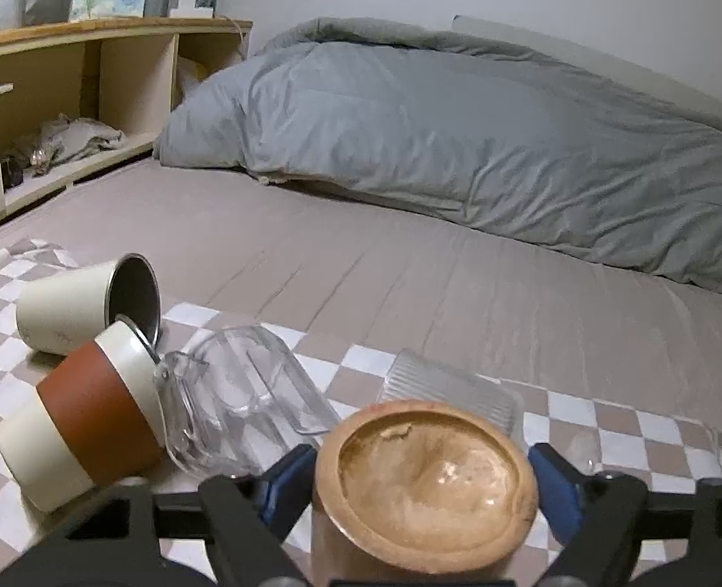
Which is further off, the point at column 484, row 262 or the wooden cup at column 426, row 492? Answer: The point at column 484, row 262
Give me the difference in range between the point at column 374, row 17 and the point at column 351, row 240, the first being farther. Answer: 14.2 in
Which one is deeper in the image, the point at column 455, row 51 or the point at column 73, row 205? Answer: The point at column 455, row 51
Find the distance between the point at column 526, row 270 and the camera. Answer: 29.5 in
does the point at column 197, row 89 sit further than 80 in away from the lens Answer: No
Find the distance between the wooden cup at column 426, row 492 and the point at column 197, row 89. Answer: 40.4 in
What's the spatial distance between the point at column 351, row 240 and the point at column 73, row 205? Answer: 19.5 in
